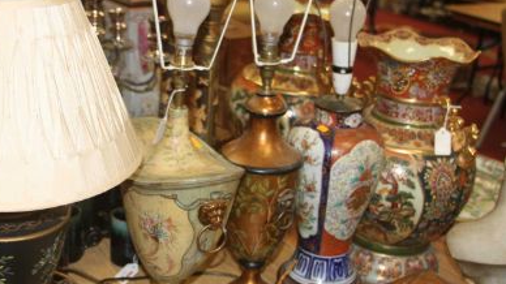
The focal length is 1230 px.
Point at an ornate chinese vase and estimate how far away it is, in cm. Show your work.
Location: (412, 154)
Endpoints: (402, 276), (425, 39)
Apparent size = √((425 - 402)² + (276 - 39)²) = 238 px
Physical size ≈ 39.0 cm
Distance = focal length · physical size / apparent size = 1230 · 39.0 / 238 = 201.6 cm
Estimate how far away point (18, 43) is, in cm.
147.7
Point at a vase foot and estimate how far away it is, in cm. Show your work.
Location: (390, 265)
Endpoints: (355, 266), (437, 262)
Apparent size = √((437 - 355)² + (266 - 262)²) = 82 px
Physical size ≈ 13.9 cm
Distance = focal length · physical size / apparent size = 1230 · 13.9 / 82 = 208.5 cm
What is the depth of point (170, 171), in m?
1.829
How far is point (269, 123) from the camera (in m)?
1.912
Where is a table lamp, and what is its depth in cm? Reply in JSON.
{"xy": [261, 162], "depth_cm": 188.8}
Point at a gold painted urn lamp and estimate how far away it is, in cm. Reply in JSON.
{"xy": [178, 190], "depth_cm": 180.4}
